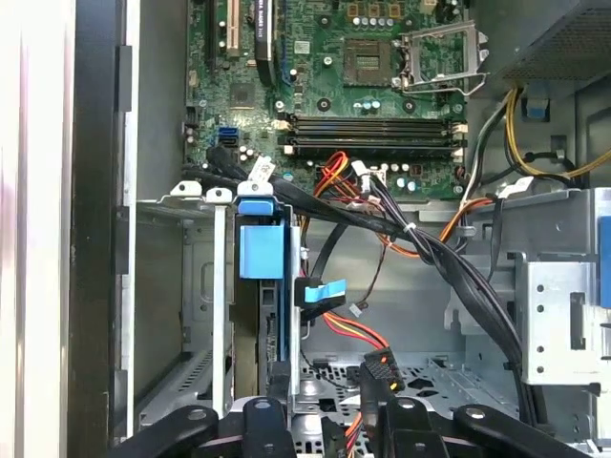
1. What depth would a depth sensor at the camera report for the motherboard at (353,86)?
Somewhere near 33.2 centimetres.
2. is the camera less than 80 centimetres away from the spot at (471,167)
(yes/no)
yes
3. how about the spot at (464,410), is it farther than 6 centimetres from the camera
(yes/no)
yes
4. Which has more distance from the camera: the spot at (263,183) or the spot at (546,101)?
I think the spot at (546,101).
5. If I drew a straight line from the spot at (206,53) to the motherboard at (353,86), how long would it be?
I get 13.1 centimetres.
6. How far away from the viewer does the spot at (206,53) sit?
32.7 centimetres, roughly.
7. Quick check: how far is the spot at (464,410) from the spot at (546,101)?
It's about 33.7 centimetres.
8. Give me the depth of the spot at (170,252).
I'd say 30.5 centimetres.
